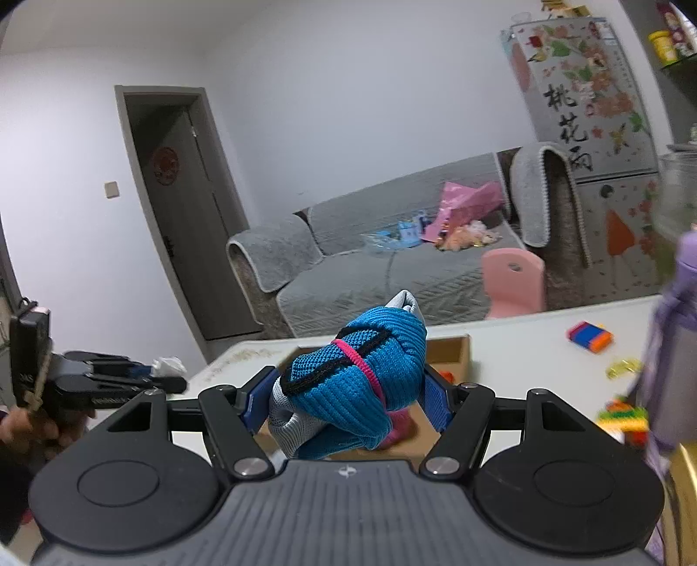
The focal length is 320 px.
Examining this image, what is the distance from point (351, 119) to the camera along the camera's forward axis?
1.665 meters

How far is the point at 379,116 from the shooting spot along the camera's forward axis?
160.1 centimetres

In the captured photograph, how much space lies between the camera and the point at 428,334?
564 mm

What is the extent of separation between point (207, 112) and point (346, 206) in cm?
125.5

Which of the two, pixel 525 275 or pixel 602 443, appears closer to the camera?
pixel 602 443

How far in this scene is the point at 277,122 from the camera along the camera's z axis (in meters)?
1.823

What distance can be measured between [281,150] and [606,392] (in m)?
2.066

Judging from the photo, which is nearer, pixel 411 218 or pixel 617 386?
pixel 617 386

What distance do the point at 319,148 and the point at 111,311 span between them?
4.828 ft

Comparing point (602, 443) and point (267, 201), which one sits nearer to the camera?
point (602, 443)

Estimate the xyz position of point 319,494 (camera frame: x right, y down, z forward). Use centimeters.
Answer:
(-0.5, 3.3, 4.7)

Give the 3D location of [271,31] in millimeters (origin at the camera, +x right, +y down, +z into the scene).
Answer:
(-509, -1776, 1564)

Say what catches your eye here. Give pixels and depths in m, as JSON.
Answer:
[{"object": "blue rolled sock", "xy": [362, 383], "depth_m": 0.110}]

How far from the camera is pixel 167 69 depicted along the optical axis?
5.023 ft

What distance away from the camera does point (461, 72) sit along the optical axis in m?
1.334

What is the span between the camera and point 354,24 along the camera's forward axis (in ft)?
4.582

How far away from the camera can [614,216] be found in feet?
3.050

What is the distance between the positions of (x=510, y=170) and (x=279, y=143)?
4.571 ft
